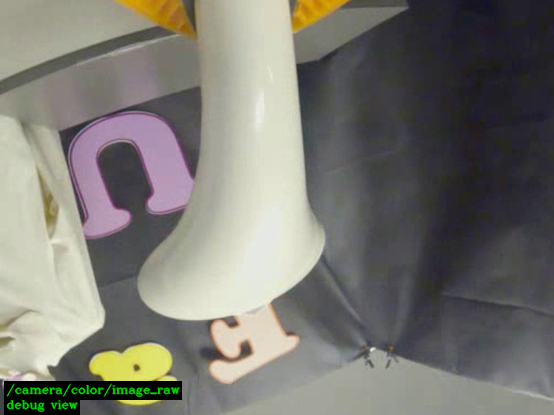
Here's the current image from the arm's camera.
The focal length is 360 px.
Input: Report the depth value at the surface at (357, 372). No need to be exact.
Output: Looks like 141 centimeters.
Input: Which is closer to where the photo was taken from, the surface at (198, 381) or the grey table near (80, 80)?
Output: The grey table near (80, 80) is the nearer one.
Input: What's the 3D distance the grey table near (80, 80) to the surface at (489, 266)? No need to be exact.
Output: approx 73 centimeters
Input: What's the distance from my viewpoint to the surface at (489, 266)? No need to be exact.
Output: Around 60 centimeters.
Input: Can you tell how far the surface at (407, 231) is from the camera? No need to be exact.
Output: 74 centimeters, roughly.
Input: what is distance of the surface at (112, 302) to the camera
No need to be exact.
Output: Roughly 78 centimeters.
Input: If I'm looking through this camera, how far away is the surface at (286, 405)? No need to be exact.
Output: Estimated at 133 centimeters.
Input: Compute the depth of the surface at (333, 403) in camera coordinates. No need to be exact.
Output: The depth is 140 centimeters.
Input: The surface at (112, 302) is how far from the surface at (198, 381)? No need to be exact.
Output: Around 38 centimeters.
